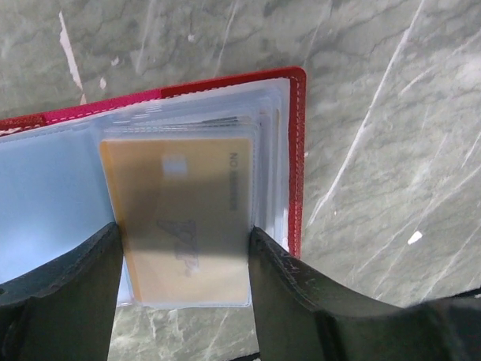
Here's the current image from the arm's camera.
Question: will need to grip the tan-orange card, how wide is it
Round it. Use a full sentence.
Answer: The width of the tan-orange card is 5 cm.

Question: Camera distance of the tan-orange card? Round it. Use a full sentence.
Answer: The camera sees the tan-orange card at a depth of 12 cm.

